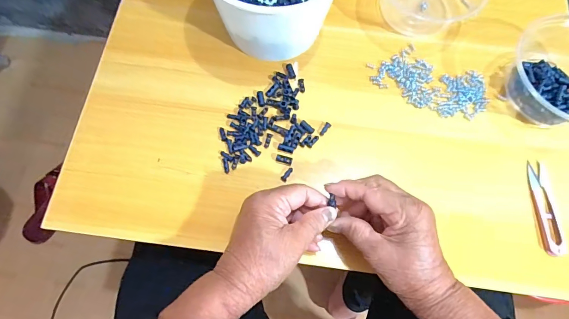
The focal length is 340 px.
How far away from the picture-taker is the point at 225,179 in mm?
379

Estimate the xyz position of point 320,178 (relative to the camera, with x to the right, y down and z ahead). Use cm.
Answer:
(4.1, 2.1, 38.6)

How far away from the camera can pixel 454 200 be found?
0.398 metres

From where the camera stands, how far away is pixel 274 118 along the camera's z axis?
40.2 cm

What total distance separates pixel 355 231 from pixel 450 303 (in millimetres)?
93

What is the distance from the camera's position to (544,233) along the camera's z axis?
0.363 m

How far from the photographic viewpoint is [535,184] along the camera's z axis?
15.03 inches

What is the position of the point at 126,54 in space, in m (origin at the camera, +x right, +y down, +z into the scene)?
(-0.205, -0.136, 0.442)

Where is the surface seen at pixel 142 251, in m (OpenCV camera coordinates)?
(-0.183, 0.117, 0.436)

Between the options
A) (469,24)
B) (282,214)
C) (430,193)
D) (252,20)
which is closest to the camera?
(282,214)

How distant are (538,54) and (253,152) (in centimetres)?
37.8

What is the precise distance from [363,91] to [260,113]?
130 millimetres

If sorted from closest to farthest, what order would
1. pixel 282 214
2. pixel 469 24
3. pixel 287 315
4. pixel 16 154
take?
pixel 282 214 → pixel 469 24 → pixel 287 315 → pixel 16 154

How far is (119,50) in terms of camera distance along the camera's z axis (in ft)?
1.446

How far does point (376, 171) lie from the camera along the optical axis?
1.314ft

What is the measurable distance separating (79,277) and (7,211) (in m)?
0.271

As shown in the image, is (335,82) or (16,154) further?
(16,154)

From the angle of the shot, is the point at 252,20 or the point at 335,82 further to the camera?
the point at 335,82

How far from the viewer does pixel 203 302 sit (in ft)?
0.881

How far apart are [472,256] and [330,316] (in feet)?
1.622

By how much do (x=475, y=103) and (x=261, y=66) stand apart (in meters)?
0.265

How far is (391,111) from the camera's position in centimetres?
41.0

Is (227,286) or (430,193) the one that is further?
(430,193)
